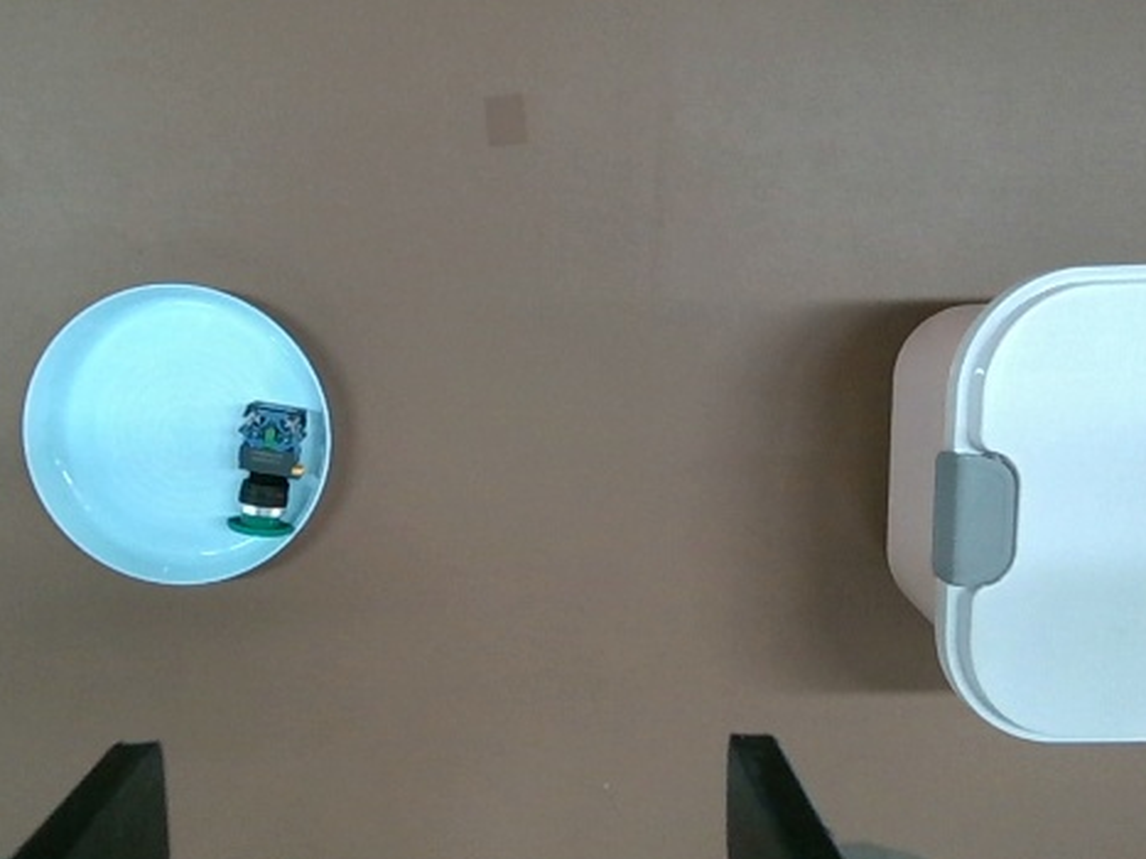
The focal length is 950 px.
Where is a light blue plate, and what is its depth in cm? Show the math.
Position in the image: (148, 379)
Opposite edges: (23, 434), (330, 434)
Size in the image = 330 − 23 = 307 px
True size ≈ 18.3 cm
Distance from the camera = focal length × true size / size in the image = 950 × 18.3 / 307 = 56.6 cm
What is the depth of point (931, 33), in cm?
56.8
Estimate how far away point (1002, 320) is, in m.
0.441
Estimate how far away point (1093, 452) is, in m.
0.443
